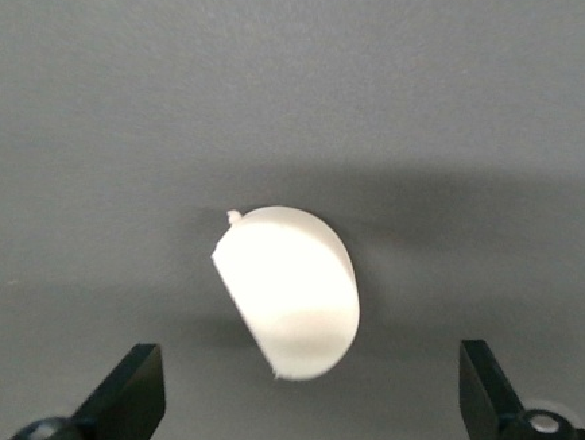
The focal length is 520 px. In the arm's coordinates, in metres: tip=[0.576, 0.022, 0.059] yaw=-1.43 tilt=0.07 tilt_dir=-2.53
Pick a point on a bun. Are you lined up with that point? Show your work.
Bun: pixel (294, 290)
Spot straight below the gripper: (316, 334)
Error right in the picture ~ -0.008 m
Error up in the picture ~ 0.017 m
Picture right, in the arm's axes = (cos(yaw), sin(yaw)) = (cos(-1.43), sin(-1.43)) = (0.140, -0.990)
Picture up, in the arm's axes = (-sin(yaw), cos(yaw)) = (0.990, 0.140)
Move = error right * picture right + error up * picture up = -0.008 * (0.140, -0.990) + 0.017 * (0.990, 0.140) = (0.016, 0.010) m
Goal = tip + move = (0.576, 0.022) + (0.016, 0.010) = (0.592, 0.032) m
Distance to move = sqrt(0.016**2 + 0.010**2) = 0.019 m
Lined up (within 0.02 m)? 0.019 < 0.02, so yes
